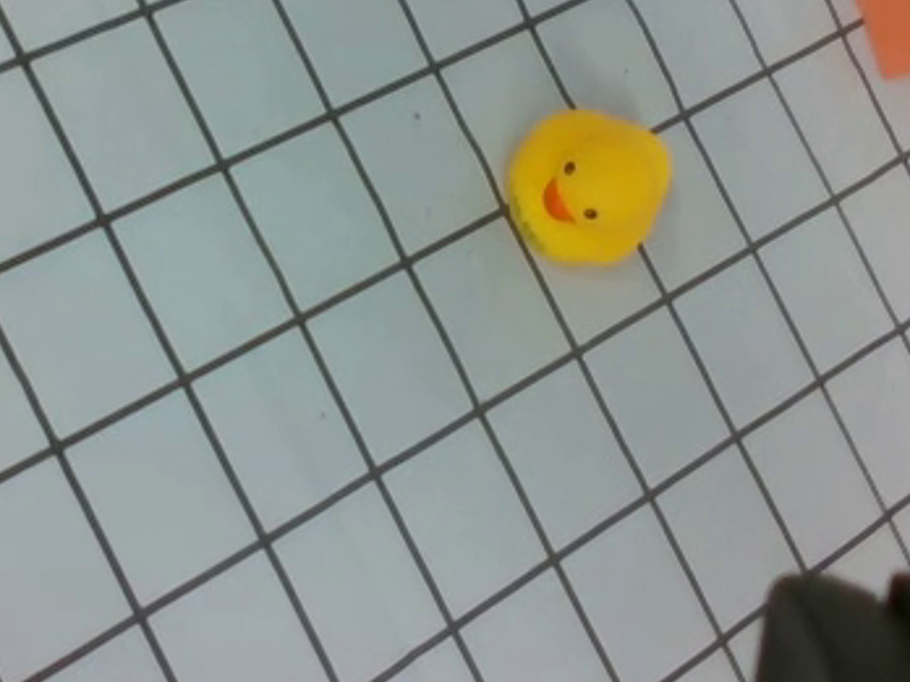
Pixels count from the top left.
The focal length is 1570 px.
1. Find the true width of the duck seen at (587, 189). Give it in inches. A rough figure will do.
Best guess: 2 inches.
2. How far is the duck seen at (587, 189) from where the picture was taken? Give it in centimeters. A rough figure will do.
Maybe 45 centimeters.
